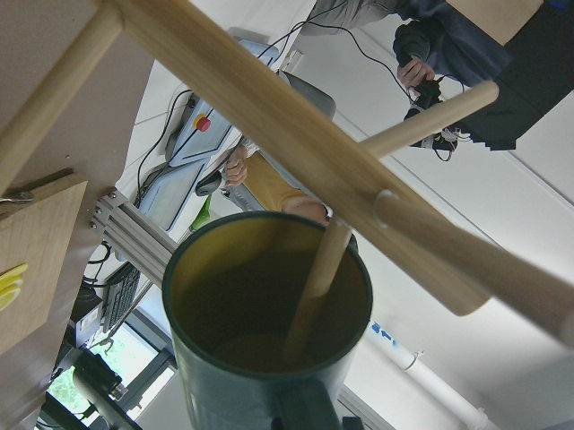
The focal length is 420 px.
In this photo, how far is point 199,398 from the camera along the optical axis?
15.4 centimetres

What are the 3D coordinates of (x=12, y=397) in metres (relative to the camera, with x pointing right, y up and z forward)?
(-0.559, -0.366, 0.840)

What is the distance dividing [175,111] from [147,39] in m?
0.682

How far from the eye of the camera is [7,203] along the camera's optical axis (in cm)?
38.3

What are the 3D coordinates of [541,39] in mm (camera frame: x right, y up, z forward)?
(473, 331, 772)

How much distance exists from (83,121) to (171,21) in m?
0.303

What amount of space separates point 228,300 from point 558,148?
2287 millimetres

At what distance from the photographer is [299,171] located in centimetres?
14.8

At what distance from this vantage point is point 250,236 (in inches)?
7.60

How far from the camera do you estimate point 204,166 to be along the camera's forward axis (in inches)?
42.03

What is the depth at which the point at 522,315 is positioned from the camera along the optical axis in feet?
0.252

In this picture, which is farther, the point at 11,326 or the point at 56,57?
the point at 11,326

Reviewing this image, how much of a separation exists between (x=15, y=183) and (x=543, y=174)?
2.314m

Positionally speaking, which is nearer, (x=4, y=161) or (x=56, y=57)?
(x=4, y=161)

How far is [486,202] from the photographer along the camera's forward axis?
228.5 centimetres

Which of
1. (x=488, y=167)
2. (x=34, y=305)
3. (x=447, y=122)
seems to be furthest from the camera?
(x=488, y=167)

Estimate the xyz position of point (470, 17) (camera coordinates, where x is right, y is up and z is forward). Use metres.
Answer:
(0.355, 0.388, 0.806)

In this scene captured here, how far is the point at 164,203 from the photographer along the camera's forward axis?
1.030 meters

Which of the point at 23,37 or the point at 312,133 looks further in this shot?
the point at 23,37

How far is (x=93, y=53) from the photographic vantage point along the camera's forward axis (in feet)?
0.485

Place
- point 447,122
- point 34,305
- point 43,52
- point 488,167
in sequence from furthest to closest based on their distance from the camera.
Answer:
point 488,167 → point 34,305 → point 43,52 → point 447,122

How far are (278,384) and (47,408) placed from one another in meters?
1.312

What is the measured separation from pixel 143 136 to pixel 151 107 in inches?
2.69
